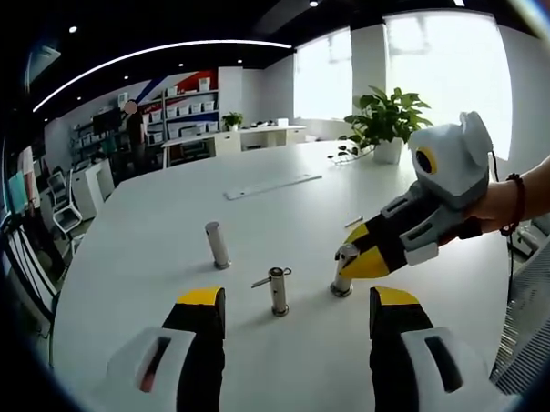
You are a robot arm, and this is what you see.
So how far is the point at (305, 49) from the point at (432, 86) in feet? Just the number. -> 9.9
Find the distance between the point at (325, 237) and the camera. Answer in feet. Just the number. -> 1.0
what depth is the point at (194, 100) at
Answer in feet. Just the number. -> 14.1
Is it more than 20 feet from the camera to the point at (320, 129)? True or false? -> false
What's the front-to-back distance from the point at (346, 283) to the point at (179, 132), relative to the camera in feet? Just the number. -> 13.3
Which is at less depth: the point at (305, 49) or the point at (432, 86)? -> point at (432, 86)
